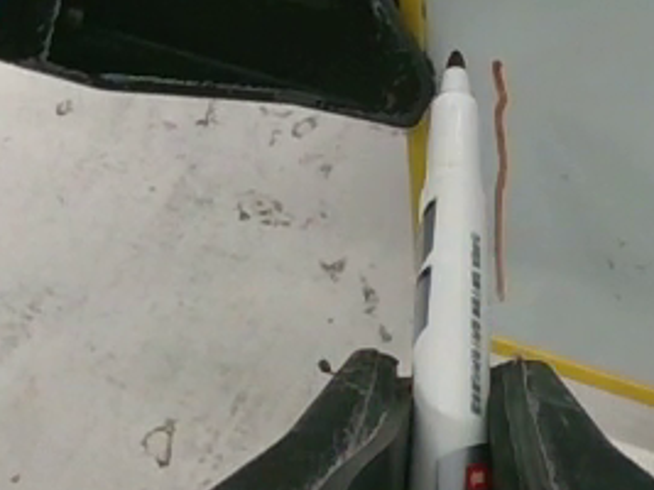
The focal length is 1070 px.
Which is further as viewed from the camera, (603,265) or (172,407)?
(172,407)

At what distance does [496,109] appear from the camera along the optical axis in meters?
0.226

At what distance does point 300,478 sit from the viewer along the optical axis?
96 mm

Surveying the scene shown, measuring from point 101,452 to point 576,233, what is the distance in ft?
0.553

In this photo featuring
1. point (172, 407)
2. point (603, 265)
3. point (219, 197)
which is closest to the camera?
point (603, 265)

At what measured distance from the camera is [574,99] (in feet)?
0.698

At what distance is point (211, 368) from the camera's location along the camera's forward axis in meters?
0.330

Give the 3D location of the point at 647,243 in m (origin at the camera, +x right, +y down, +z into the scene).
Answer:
(0.070, 0.000, 0.226)

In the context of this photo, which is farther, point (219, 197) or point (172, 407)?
point (219, 197)

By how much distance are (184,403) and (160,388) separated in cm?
1.1

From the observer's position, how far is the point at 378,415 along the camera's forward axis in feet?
0.376

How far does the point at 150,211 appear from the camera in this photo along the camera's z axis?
0.367 metres

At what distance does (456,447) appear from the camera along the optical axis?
123mm

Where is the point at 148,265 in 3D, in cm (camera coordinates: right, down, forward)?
(-5.7, 0.7, 35.7)

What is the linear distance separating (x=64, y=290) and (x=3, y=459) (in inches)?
2.26

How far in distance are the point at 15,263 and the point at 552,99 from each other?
0.225m

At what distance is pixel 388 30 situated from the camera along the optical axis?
0.704 feet

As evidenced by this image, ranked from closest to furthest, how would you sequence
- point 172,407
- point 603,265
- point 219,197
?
point 603,265
point 172,407
point 219,197

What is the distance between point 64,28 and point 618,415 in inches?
6.60

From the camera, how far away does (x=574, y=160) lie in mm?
223

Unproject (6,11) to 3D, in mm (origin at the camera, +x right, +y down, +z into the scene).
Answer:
(-53, -39, 186)

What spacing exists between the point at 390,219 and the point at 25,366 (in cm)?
12.8
